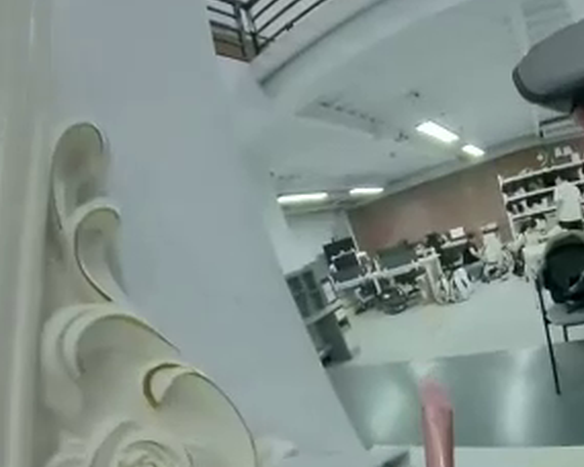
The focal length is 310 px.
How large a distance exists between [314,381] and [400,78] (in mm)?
3193

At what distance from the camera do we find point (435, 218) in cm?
426.3

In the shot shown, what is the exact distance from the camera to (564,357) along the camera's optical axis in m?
1.288

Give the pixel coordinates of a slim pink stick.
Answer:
[439,463]

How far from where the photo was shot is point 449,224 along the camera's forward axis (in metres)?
4.145

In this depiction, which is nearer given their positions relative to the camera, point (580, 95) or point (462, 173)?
point (580, 95)

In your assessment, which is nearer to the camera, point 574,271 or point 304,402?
point 304,402

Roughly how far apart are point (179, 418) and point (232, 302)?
0.128 meters

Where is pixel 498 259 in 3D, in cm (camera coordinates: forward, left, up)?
(372.3, -284.1, -22.8)

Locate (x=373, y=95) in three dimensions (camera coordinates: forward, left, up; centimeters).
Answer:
(319.9, -73.6, 145.2)

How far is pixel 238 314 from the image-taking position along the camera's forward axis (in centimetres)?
31.6

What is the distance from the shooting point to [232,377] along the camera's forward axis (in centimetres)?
28.1

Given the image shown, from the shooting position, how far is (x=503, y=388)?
1.377 m

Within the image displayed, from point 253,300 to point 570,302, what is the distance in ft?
4.766

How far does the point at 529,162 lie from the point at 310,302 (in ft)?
11.983

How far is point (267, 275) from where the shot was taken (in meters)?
0.358

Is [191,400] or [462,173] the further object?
[462,173]

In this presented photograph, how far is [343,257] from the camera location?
4.584m
